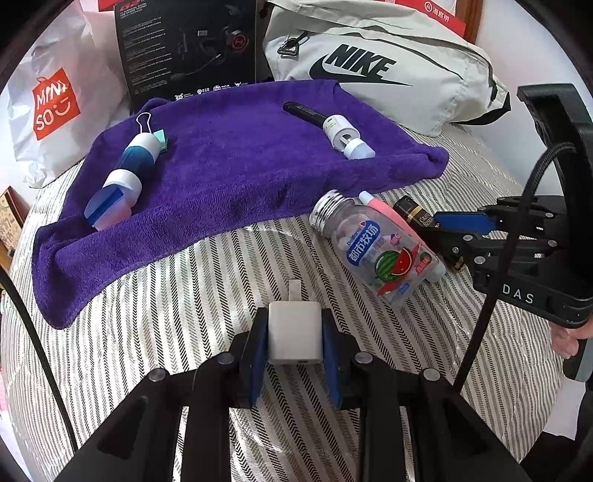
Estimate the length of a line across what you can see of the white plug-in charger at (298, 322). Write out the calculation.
Physical size ≈ 2.4 cm
Edge pixels: (268, 322), (321, 322)
Size in the image = 321 - 268 = 53 px
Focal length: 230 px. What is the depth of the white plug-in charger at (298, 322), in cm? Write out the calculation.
Distance from the camera = focal length * physical size / size in the image = 230 * 2.4 / 53 = 10.4 cm
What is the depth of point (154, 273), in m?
0.137
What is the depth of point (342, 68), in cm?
23.3
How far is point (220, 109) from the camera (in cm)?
23.7
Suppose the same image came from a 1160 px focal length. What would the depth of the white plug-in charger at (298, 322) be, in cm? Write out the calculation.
Distance from the camera = focal length * physical size / size in the image = 1160 * 2.4 / 53 = 52.5 cm
